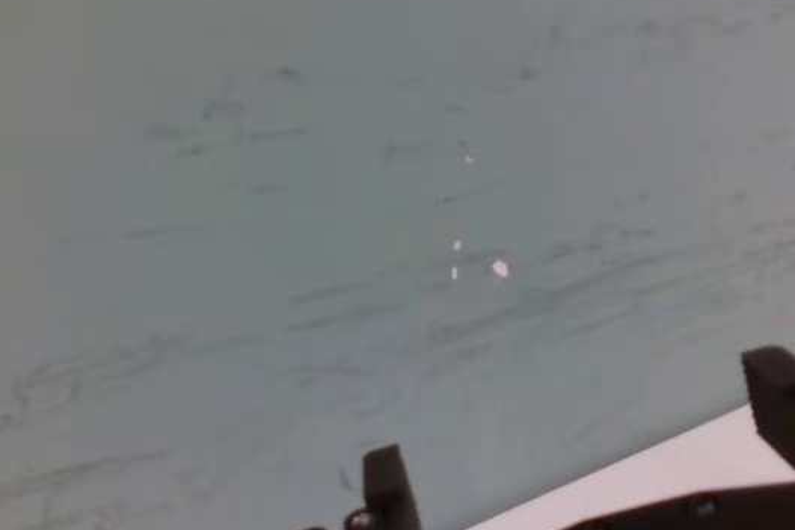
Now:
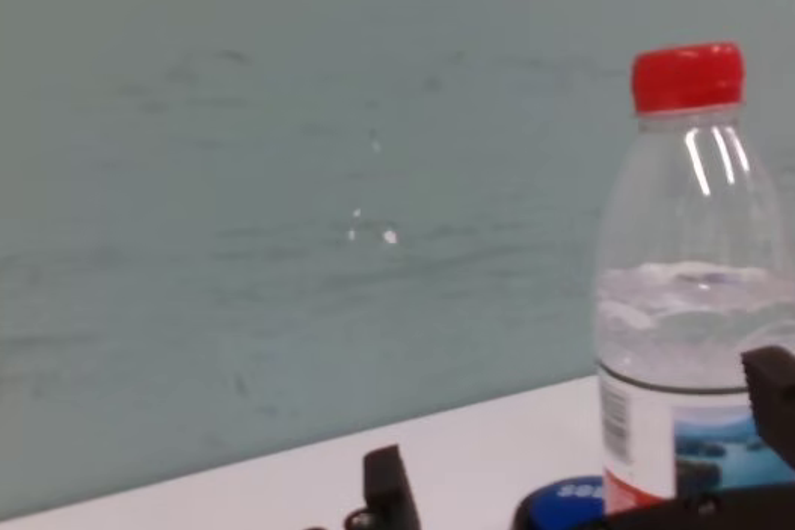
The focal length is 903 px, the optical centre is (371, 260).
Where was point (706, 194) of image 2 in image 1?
out of view
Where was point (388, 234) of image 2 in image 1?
[497, 266]
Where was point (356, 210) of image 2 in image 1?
[456, 243]
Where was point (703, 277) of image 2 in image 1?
out of view
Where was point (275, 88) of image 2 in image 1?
[341, 107]
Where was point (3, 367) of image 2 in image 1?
[54, 503]
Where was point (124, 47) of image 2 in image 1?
[152, 83]
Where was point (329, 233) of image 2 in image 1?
[426, 275]
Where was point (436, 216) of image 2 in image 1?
[550, 235]
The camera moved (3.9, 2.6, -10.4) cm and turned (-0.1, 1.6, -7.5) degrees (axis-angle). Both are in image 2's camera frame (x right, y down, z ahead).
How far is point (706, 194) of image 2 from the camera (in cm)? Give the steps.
In image 1: out of view, so can't triangulate
Depth by eye ≈ 27.1 cm
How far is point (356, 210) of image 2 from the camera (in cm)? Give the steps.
In image 1: (456, 243)
Lens distortion: small
With the camera's turn undone = (456, 243) rotated by (0.1, -1.6, 7.5) degrees = (432, 251)
Parallax in x = 432 − 356 = 76 px
Pixels from centre = 432 − 371 = 61 px
Depth = (focal length × move right − pixels from centre × move ahead) / parallax = (903 × 3.9 − 61 × (-10.4)) / 76 = (3521.7 − (-634.4)) / 76 = 4156.1 / 76 = 54.7 cm
